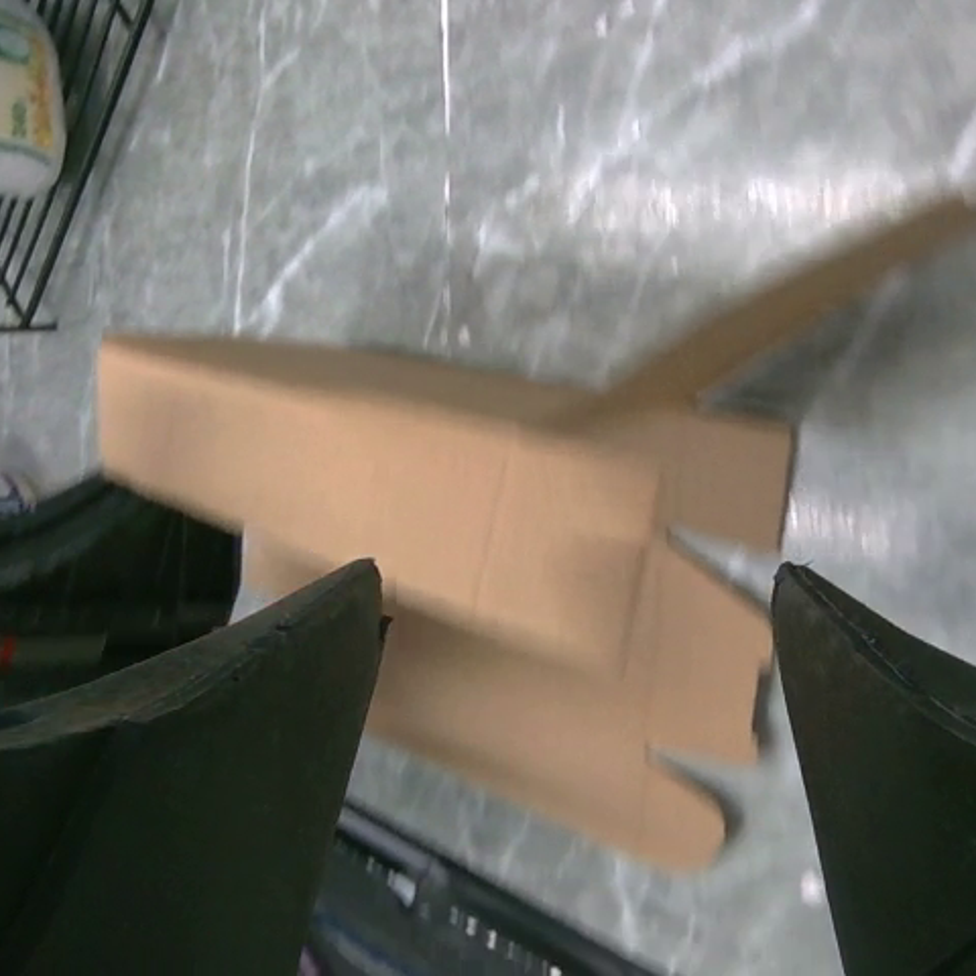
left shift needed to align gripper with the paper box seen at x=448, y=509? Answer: Yep
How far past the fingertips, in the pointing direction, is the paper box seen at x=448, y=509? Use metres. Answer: Around 0.042 metres
